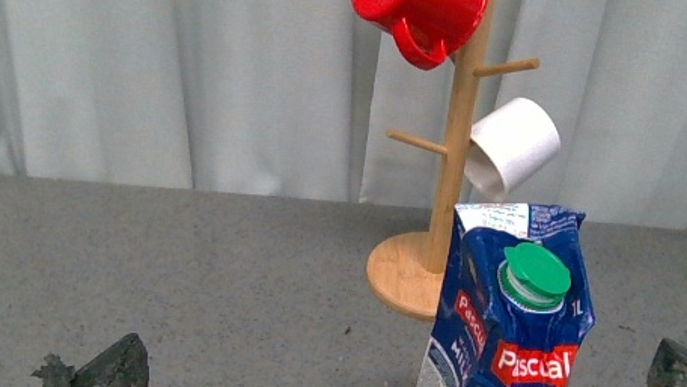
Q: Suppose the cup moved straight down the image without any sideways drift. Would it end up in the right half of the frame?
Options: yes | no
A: yes
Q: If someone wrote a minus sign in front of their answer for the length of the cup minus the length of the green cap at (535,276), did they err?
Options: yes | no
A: yes
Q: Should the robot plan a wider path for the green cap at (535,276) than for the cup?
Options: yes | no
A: no
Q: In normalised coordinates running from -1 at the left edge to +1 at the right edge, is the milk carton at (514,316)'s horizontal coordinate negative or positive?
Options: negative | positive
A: positive
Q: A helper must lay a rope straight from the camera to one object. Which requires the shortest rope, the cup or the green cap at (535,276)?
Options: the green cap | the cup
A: the green cap
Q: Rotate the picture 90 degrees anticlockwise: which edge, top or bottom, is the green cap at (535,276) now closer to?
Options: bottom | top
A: top
